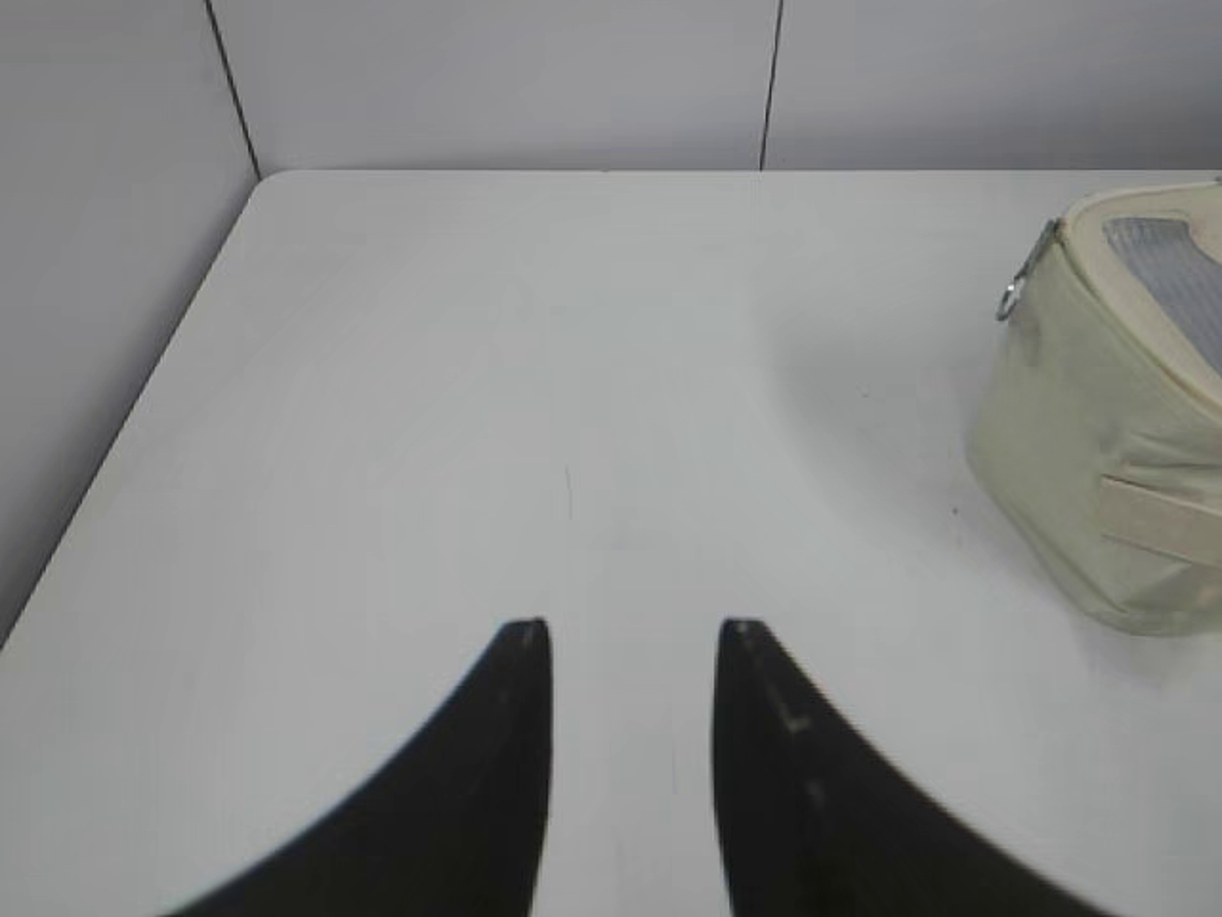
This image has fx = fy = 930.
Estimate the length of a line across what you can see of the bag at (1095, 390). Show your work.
Real span: about 18.0 cm
Edges: (1095, 195), (1095, 618)
Span in the image = 618 - 195 = 423 px
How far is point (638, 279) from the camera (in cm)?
59.4
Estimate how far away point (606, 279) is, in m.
0.59
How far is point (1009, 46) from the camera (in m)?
0.64
